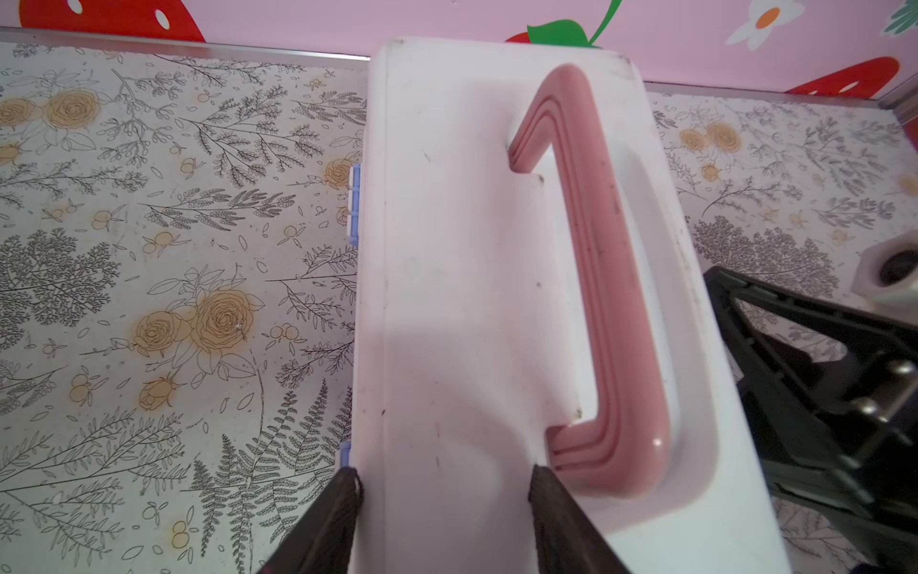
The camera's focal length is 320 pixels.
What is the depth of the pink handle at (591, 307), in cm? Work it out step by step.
Actual size ~ 10.9 cm
Edge pixels: (559, 66), (616, 495)
Size in the image = sqrt((616 - 559)**2 + (495 - 66)**2) = 433 px
Distance from the camera = focal length * actual size / size in the image = 320 * 10.9 / 433 = 8.1 cm
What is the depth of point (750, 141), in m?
0.35
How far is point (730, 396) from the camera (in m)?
0.11
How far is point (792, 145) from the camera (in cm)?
35.5
